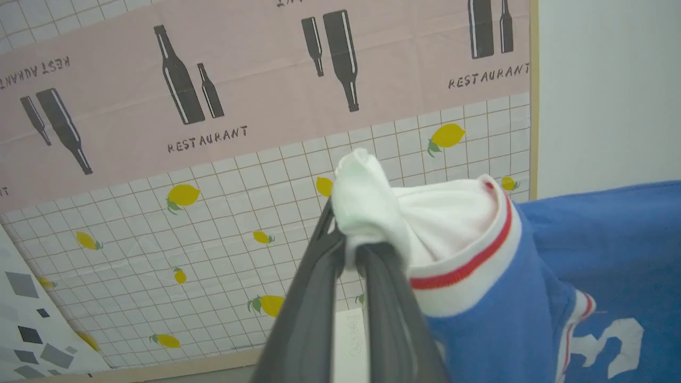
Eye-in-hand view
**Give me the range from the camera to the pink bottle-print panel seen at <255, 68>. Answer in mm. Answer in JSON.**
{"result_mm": 492}

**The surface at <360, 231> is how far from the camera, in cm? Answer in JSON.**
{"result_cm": 8.0}

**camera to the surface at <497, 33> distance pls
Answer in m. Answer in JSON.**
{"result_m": 0.495}

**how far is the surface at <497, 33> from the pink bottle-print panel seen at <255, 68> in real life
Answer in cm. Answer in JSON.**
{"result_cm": 47.4}

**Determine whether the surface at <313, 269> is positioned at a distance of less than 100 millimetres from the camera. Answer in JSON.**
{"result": true}

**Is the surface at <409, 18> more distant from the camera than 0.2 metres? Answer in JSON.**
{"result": true}

